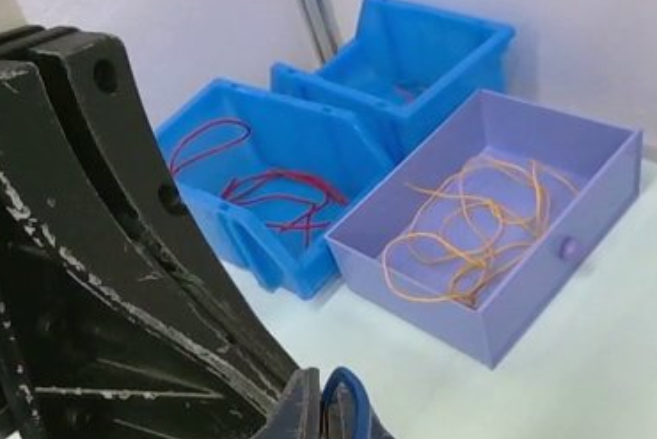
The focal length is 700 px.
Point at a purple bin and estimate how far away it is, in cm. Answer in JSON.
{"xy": [494, 128], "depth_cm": 68.8}
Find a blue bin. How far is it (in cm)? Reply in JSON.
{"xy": [412, 63], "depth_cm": 78.2}
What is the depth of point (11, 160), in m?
0.144
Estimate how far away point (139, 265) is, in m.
0.162
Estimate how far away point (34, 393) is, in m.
0.176
